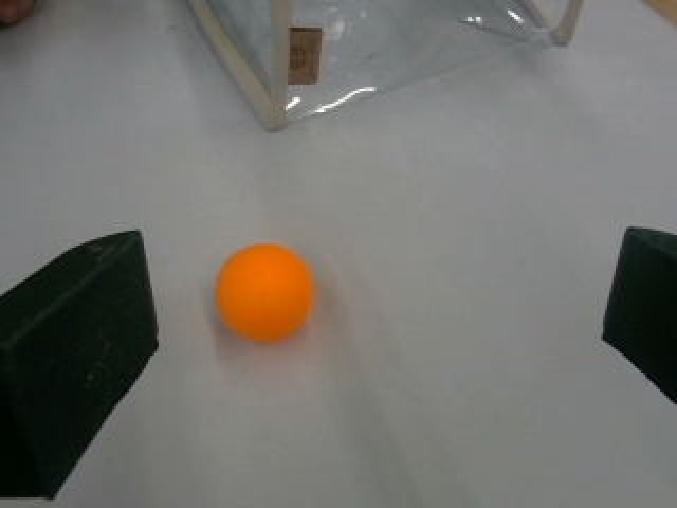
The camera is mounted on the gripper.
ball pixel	(263, 293)
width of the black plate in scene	Black plate not visible.
